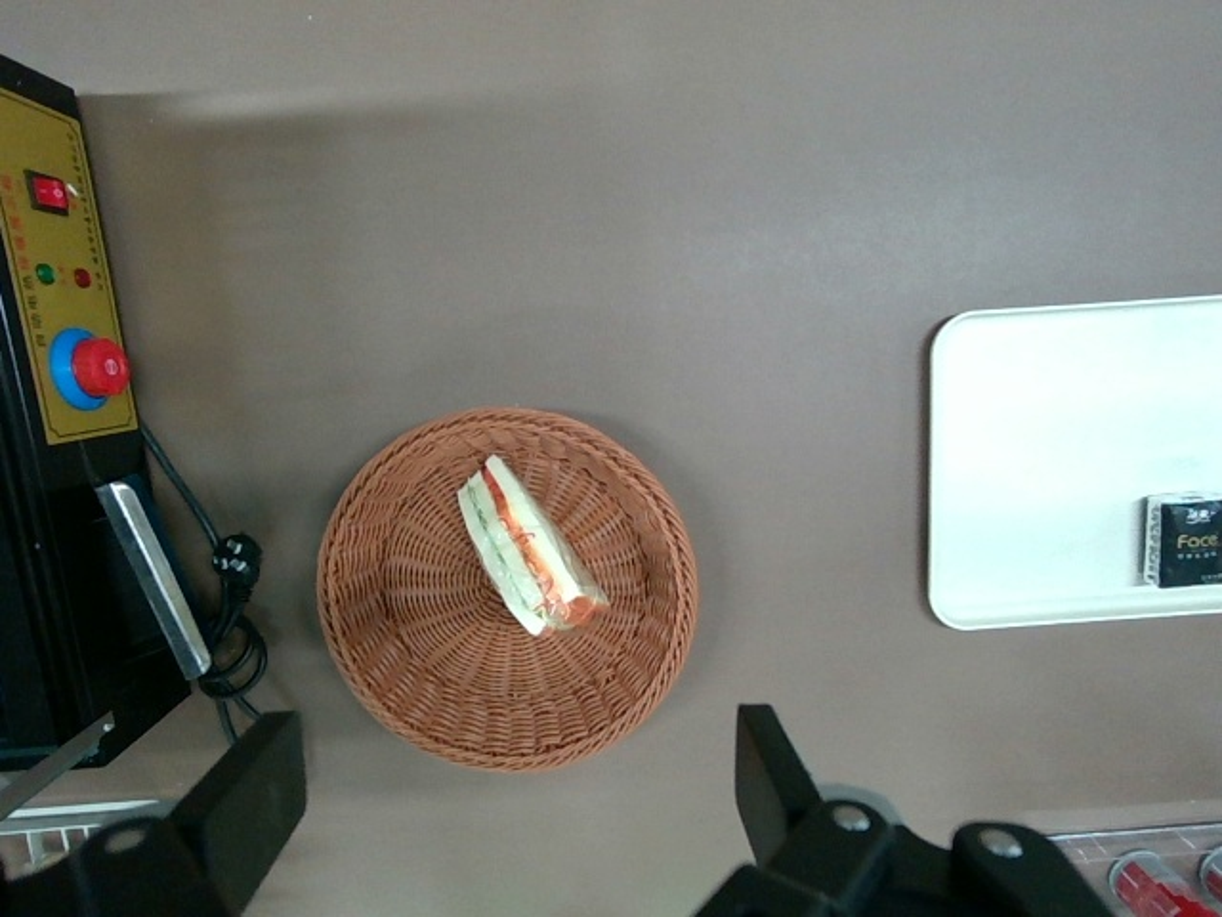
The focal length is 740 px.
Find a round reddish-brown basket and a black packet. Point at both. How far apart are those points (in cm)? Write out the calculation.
Round reddish-brown basket: pixel (411, 640), depth ≈ 62.1 cm
Black packet: pixel (1184, 541), depth ≈ 60.0 cm
Offset in the image plane ≈ 64.2 cm
Depth offset = 62.1 - 60.0 = 2.1 cm
Straight-line distance = sqrt(offset in the image plane^2 + depth offset^2) = sqrt(64.2^2 + 2.1^2) = 64.2 cm
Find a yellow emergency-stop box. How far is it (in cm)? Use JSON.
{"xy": [67, 287], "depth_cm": 51.0}
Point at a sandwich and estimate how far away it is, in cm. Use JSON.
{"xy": [526, 547], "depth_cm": 52.4}
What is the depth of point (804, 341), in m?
0.59
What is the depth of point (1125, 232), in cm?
57.2
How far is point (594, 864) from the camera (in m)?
0.67
